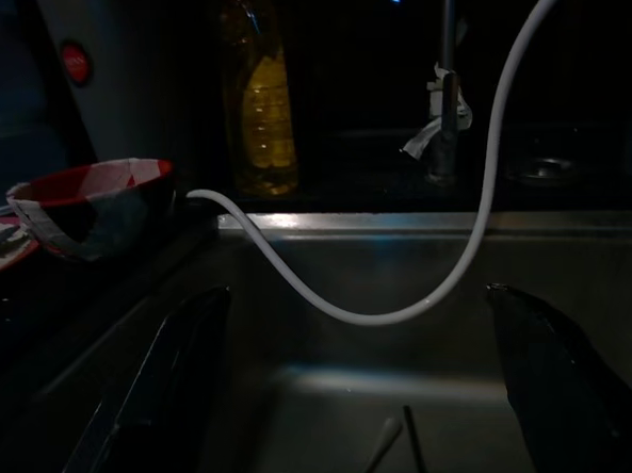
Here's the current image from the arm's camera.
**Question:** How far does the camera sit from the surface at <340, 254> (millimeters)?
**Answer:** about 476 millimeters

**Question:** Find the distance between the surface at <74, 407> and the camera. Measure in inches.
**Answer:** about 11.8 inches

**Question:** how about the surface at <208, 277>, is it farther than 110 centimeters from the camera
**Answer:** no

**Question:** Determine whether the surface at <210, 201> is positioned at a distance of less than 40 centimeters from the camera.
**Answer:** no

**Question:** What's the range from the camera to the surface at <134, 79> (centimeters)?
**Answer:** about 46.0 centimeters

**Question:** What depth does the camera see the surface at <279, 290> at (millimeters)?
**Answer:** about 484 millimeters

